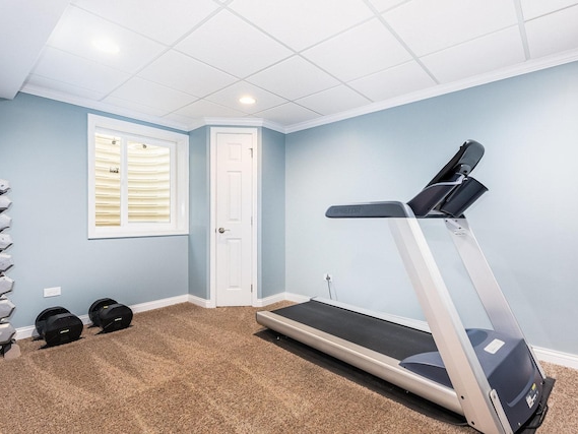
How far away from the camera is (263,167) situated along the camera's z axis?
3.96 metres

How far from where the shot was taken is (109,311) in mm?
2999

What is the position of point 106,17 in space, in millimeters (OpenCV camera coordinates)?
(-1109, -1211, 1904)

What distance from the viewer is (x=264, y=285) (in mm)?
3940

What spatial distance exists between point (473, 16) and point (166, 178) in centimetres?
367

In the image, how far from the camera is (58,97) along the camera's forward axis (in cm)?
306

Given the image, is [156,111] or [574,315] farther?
[156,111]

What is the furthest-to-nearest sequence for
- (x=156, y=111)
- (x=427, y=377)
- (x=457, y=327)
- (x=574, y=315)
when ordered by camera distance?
1. (x=156, y=111)
2. (x=574, y=315)
3. (x=427, y=377)
4. (x=457, y=327)

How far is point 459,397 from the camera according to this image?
153 cm

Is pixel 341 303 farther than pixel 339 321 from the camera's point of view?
Yes

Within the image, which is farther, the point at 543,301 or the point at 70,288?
the point at 70,288

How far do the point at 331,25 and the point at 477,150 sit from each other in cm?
120

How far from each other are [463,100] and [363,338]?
88.8 inches

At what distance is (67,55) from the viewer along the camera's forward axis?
235 centimetres

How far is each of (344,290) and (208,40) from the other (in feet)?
9.13

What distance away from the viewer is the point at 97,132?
3503 mm

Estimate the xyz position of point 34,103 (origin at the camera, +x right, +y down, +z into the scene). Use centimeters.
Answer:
(-237, -106, 294)

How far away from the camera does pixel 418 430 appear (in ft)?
5.26

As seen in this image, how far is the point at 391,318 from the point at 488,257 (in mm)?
974

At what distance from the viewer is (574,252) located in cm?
221

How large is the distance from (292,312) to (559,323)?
2165 millimetres

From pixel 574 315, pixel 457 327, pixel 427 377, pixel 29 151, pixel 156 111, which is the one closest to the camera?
pixel 457 327

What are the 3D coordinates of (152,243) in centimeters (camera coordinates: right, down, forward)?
(-165, 32, 378)
